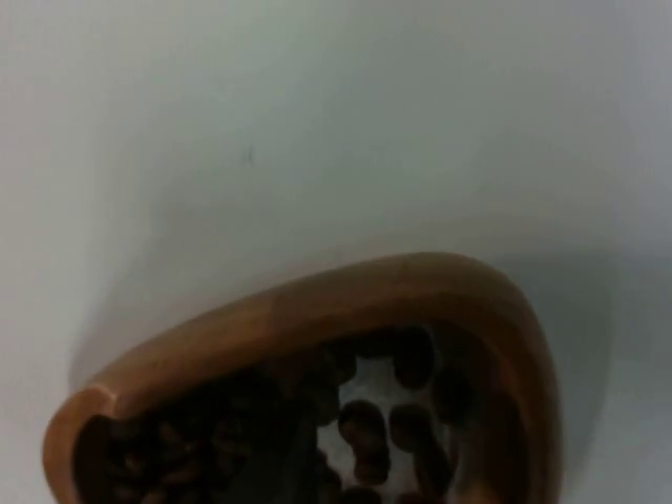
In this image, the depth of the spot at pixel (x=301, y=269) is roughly 5in.
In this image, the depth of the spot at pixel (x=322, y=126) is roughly 5in.
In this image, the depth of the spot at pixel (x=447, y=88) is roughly 5in.
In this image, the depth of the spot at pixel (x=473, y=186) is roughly 5in.
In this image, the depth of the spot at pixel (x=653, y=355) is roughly 5in.
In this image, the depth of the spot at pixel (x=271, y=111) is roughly 5in.
